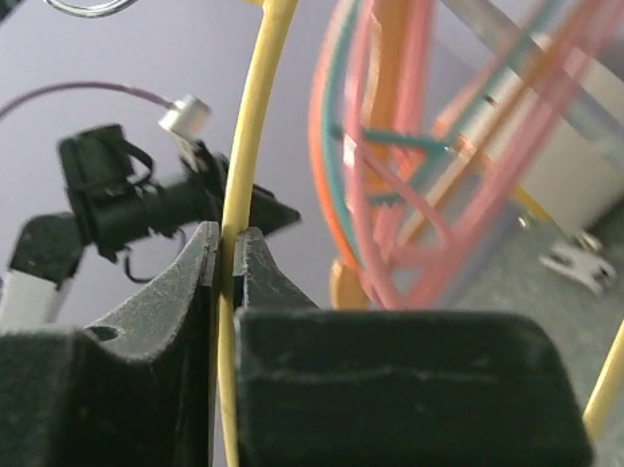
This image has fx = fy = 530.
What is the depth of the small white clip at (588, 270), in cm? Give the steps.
True span ≈ 8.9 cm
Endpoints: (551, 249), (610, 283)
Span in pixels = √((610 − 551)² + (283 − 249)²) = 68 px
Depth = focal length × true span / span in pixels = 530 × 8.9 / 68 = 69.4 cm
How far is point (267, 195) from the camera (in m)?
0.56
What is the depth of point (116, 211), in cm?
54.4
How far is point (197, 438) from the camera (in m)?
0.07
